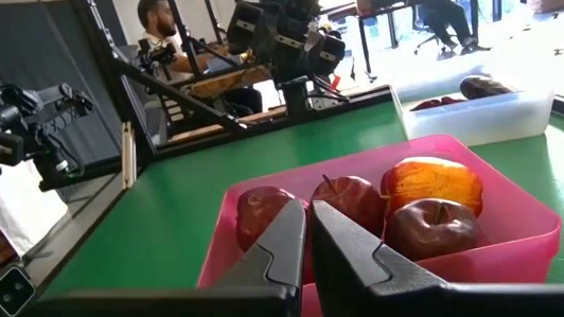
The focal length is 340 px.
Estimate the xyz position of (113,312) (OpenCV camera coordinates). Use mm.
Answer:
(-17, 15, 34)

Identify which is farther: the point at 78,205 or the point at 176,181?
the point at 78,205

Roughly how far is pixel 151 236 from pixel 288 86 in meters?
0.416

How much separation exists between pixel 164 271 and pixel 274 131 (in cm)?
42.7

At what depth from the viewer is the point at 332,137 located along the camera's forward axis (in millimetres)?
637

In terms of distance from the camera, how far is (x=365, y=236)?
0.079 m

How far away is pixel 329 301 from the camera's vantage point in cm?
8.3

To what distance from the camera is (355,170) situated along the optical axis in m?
0.392

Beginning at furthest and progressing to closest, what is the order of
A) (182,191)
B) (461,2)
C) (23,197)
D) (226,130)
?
(461,2) > (23,197) > (226,130) > (182,191)

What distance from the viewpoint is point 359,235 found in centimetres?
8.0

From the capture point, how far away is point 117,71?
29.05 inches

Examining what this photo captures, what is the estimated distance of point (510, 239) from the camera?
255mm

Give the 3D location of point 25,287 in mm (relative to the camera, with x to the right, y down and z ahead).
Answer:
(-303, 153, 401)

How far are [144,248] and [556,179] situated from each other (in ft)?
1.601

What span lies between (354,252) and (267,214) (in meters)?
0.259

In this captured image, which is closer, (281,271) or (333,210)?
(281,271)

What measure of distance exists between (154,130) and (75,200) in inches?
101.30

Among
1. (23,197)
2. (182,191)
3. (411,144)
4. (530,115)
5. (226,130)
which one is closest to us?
(411,144)

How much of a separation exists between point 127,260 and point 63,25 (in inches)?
131.47

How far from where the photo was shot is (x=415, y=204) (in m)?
0.265

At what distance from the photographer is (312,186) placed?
0.398m

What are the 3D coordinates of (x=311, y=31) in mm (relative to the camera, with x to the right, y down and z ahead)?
(47, -205, 557)
